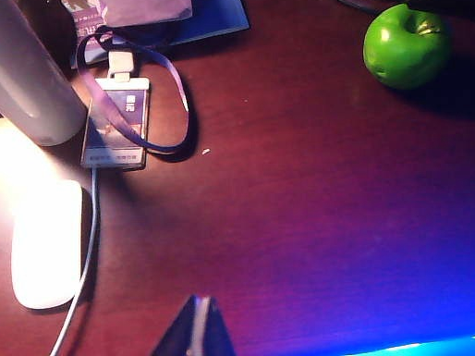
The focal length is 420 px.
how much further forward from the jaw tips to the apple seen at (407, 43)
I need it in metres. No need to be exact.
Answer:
0.31 m
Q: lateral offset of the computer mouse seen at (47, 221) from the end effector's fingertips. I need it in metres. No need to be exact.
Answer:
0.17 m to the left
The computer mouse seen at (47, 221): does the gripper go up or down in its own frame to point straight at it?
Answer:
down
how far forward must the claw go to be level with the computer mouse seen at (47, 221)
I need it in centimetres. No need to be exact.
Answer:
23 cm
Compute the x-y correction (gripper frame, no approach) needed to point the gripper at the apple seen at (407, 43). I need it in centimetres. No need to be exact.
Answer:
16 cm to the right, then 3 cm down
